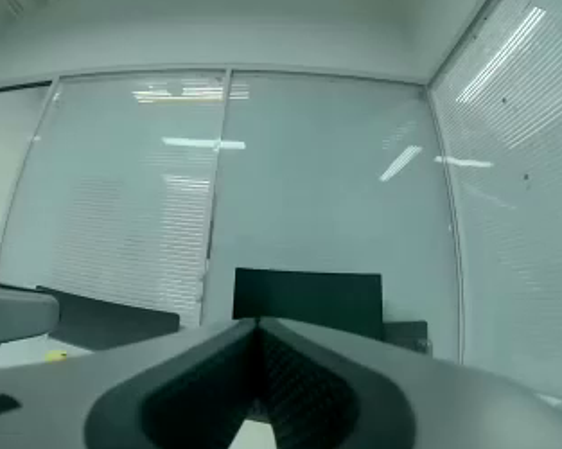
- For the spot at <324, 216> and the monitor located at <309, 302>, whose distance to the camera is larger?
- The spot at <324, 216>
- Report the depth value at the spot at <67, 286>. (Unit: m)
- About 1.162 meters
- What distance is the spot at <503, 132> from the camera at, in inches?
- About 38.9 inches
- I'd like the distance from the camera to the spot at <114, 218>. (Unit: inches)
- About 49.2 inches
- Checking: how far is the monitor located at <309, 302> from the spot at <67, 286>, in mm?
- About 1197 millimeters
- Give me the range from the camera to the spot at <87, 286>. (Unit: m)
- About 1.173 meters
